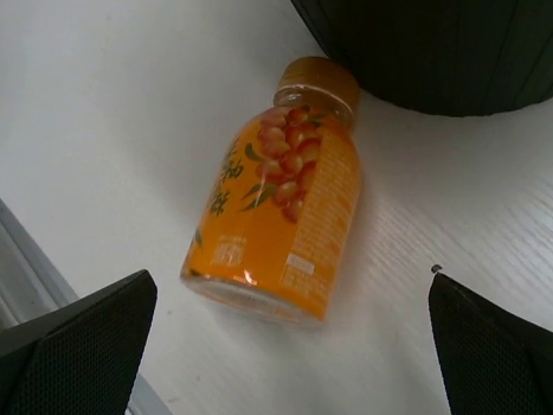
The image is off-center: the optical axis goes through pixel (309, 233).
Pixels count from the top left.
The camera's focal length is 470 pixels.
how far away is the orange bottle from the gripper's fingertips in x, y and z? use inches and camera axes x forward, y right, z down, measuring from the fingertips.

[1.0, -0.2, -0.9]

